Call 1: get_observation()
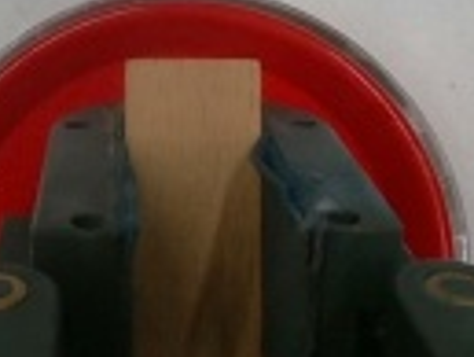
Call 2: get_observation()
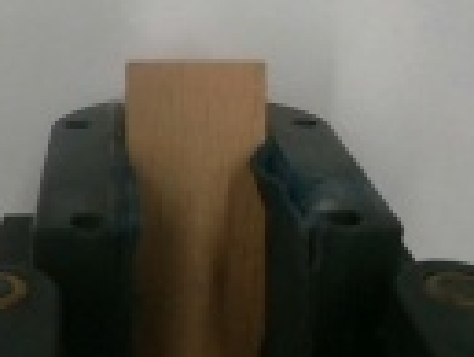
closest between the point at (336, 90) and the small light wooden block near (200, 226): the small light wooden block near (200, 226)
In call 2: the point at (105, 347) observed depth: 66 mm
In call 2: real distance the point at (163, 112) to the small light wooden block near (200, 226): 12 mm
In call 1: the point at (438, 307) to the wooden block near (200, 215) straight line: 32 mm
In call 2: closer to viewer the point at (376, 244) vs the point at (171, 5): the point at (376, 244)
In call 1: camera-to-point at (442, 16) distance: 127 mm
